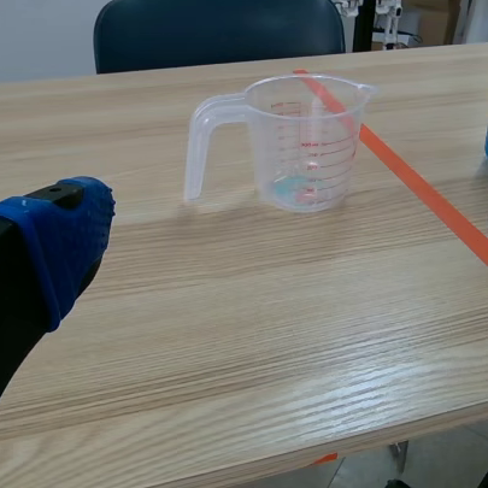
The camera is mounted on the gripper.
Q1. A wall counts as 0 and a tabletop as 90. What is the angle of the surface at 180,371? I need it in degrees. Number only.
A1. 90

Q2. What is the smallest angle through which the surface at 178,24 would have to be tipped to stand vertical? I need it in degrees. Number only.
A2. 25

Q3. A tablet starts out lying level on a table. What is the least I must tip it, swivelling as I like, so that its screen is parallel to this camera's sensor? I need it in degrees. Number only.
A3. 53

